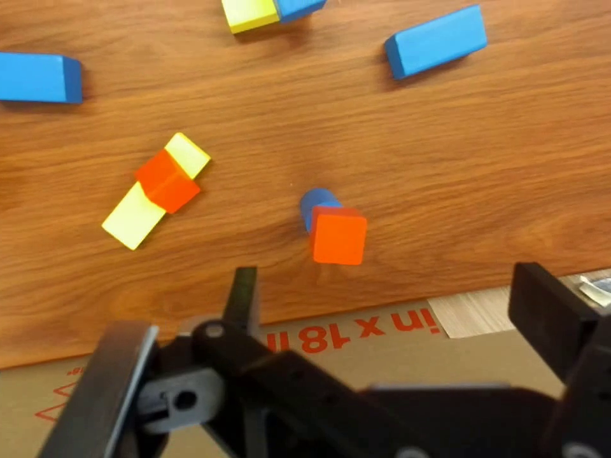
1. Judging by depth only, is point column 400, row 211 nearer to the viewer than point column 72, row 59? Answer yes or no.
no
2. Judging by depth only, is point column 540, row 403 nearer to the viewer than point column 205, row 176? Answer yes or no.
yes
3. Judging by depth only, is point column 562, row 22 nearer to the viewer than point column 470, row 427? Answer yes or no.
no
